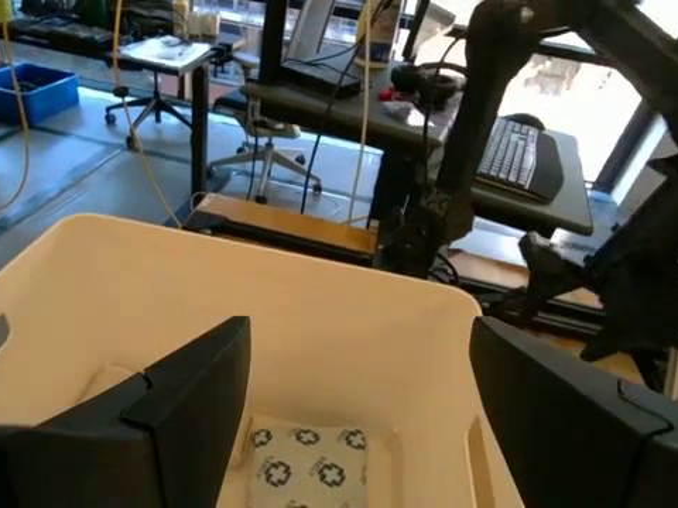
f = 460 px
- How far is pixel (480,329) from me, looking through this camera?
- approximately 10.1 cm
- Give an estimate of the distance between the pack located at (308,459) and pixel (658,288).
- approximately 36.6 cm
- Give me the range from the camera to the pack located at (308,459).
- approximately 44.1 cm
